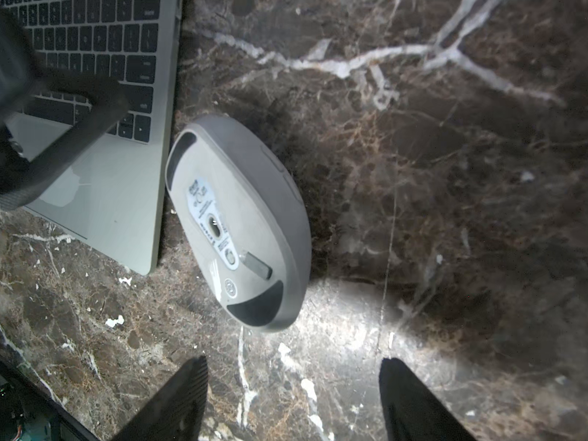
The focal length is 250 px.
Estimate the distance between the camera and the surface at (411, 363).
12.4cm.
Pick the farther one: the surface at (109, 192) or the surface at (416, 224).
The surface at (109, 192).
What's the spatial distance between the surface at (290, 316) and the surface at (224, 240)?
4.3cm.
Depth to the surface at (343, 249), please.
13.4cm.
For this image, determine the depth of the surface at (290, 316).
10.7cm.
I want to know how far the surface at (239, 349) is from the surface at (343, 249).
10.0cm.
How far is the surface at (416, 224) to the surface at (109, 192)?
22.7cm.
